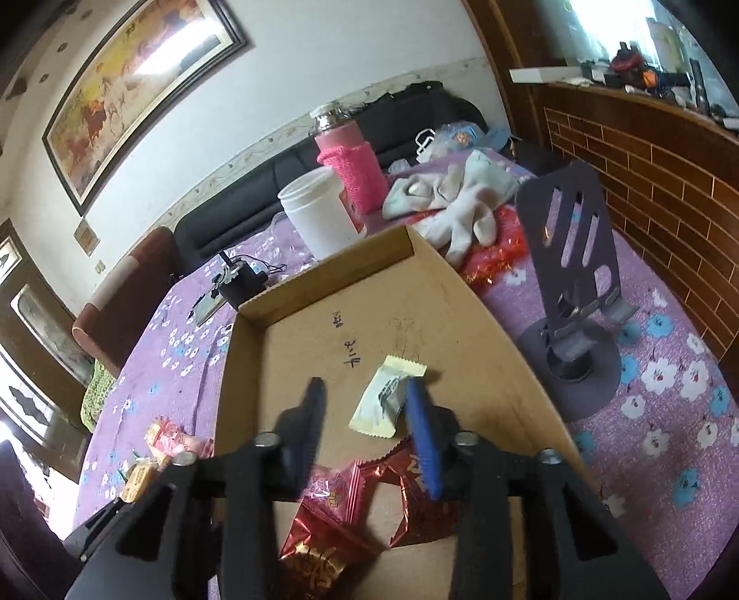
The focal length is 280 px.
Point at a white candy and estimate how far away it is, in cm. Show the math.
Location: (385, 401)
Opposite edges: (367, 435), (405, 359)
Span in pixels = sqrt((405 - 367)^2 + (435 - 359)^2) = 85 px
True span: about 5.6 cm
Depth = focal length * true span / span in pixels = 280 * 5.6 / 85 = 18.4 cm
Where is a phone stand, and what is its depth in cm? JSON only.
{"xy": [573, 295], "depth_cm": 10.9}
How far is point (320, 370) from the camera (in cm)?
23.1
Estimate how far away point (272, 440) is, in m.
0.077
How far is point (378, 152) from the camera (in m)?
1.216
